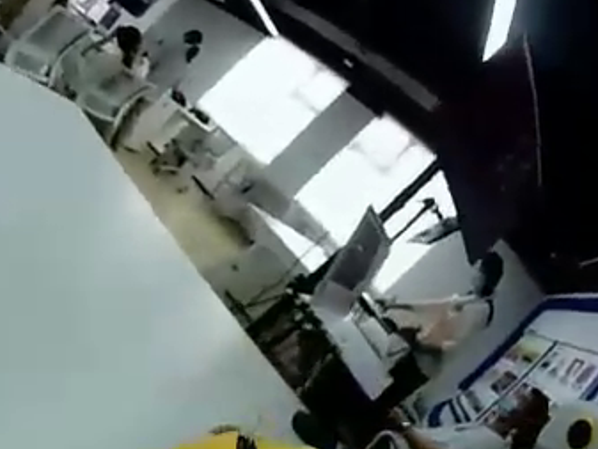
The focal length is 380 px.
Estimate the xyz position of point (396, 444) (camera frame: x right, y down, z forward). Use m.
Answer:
(0.460, 0.935, 1.397)

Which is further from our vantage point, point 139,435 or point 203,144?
point 203,144

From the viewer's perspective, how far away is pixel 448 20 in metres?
2.716

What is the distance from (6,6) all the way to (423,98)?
402.7 centimetres

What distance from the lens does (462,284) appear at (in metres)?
4.257

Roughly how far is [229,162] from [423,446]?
13.833 feet

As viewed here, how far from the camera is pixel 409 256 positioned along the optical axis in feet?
14.692

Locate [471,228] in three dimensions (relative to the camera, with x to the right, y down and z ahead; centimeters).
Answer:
(46.0, 0.1, 92.6)

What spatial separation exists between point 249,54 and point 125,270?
5.735 metres

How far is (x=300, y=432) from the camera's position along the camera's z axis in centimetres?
53.6

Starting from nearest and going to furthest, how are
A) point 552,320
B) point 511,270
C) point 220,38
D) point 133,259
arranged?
point 133,259 < point 552,320 < point 511,270 < point 220,38

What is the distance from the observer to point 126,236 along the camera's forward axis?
593 millimetres

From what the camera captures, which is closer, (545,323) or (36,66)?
(36,66)

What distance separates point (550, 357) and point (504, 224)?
2.505 m

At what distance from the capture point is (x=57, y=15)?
1.668 metres

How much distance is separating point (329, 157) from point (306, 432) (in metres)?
4.659

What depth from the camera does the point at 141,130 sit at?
394.4 cm

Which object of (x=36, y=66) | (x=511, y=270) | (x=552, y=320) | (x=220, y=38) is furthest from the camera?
(x=220, y=38)

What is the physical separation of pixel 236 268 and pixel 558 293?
3827 millimetres

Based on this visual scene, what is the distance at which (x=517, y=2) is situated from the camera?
1.488 meters

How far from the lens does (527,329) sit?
3.639 metres

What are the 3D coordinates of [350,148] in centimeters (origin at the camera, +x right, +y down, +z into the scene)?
(70.9, -103.2, 499.8)

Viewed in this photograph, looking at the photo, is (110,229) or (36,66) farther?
(36,66)
